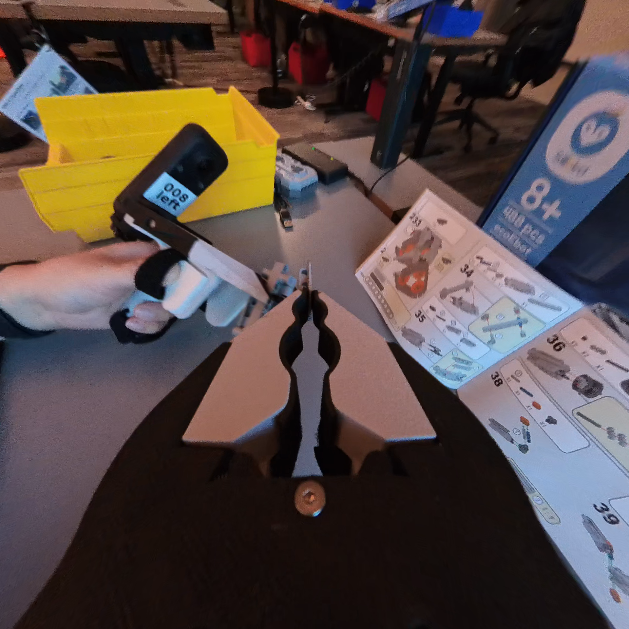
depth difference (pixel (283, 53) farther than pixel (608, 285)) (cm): 317.2
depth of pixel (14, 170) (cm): 165.5
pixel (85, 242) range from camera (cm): 35.0
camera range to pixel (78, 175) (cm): 28.5
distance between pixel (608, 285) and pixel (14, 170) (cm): 269.5
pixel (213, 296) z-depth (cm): 23.5
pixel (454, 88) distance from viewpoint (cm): 297.6
